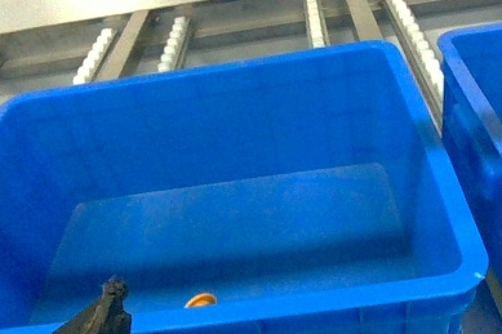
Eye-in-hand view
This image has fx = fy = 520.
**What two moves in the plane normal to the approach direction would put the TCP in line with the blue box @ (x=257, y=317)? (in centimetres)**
Left: 3.1 cm, down: 14.4 cm.

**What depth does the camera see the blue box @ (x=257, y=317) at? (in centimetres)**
Roughly 30.6 cm.

